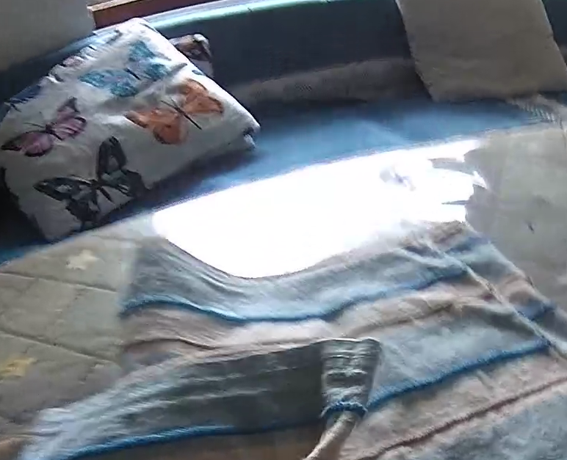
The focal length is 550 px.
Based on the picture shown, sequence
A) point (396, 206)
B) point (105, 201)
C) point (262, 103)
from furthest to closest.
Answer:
point (262, 103) > point (105, 201) > point (396, 206)

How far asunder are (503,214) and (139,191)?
3.436 ft

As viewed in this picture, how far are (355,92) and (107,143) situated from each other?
875mm

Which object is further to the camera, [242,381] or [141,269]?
[141,269]

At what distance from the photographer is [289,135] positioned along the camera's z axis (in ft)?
5.049

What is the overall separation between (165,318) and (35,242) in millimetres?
1063

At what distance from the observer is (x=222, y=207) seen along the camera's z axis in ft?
1.327

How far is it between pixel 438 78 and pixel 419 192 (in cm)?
150.9

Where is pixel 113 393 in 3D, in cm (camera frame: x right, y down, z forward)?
(-6.2, 5.7, 18.5)

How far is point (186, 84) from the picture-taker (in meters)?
1.405

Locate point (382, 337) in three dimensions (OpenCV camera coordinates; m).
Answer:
(0.047, 0.050, 0.252)

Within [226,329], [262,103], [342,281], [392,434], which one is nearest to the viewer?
[392,434]

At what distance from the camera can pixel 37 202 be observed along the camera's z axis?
120.8 cm

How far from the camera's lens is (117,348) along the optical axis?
0.278m

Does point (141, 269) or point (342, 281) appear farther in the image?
point (342, 281)

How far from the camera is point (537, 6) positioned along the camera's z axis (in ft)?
5.686

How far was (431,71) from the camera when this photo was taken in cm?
176.1

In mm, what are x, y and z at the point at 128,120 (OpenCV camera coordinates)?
(-377, -284, 1308)

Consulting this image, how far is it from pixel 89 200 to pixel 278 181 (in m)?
0.899

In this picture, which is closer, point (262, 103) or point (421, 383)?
point (421, 383)

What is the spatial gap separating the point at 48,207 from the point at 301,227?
39.51 inches

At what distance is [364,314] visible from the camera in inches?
10.64

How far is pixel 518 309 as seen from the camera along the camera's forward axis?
0.833 ft
